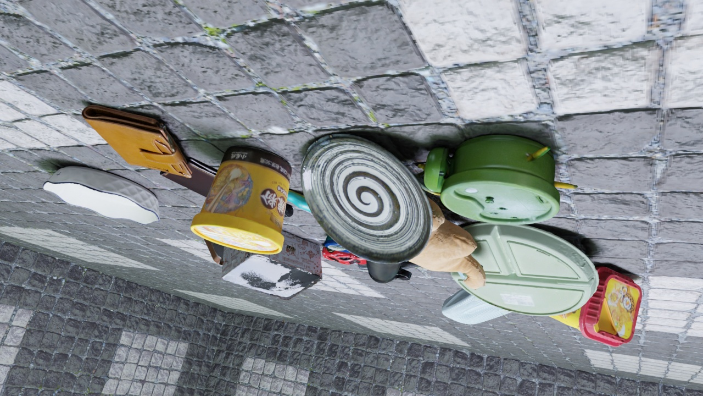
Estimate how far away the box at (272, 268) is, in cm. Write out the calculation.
Endpoints: (221, 273), (321, 260)
Actual span ~ 21.6 cm
Span in the image = sqrt((321 - 221)**2 + (273 - 260)**2) = 101 px
Focal length ~ 500 px
Depth = focal length * actual span / span in the image = 500 * 21.6 / 101 = 106.9 cm
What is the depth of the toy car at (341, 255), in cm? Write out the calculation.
Endpoints: (322, 252), (366, 262)
Actual span ~ 9.5 cm
Span in the image = sqrt((366 - 322)**2 + (262 - 252)**2) = 45 px
Depth = focal length * actual span / span in the image = 500 * 9.5 / 45 = 105.6 cm
